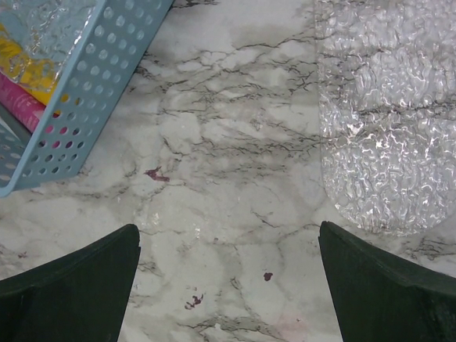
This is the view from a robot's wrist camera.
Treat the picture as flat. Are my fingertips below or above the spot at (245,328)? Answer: above
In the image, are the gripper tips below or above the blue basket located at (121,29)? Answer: below
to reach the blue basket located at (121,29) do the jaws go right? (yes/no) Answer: no
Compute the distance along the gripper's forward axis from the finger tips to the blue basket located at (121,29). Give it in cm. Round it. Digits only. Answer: 18
